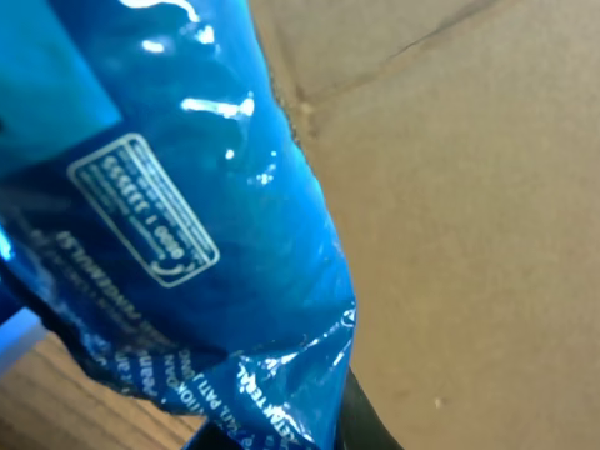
Compute the depth of point (540, 330) in camera coordinates. (in inches)
8 inches

Who's closer to the camera, point (433, 241) or point (186, 398)?
point (186, 398)

Point (373, 114) vs point (228, 366), which is nearer the lens?
point (228, 366)

Which one is more in the foreground, point (34, 270) or point (484, 380)?
point (34, 270)

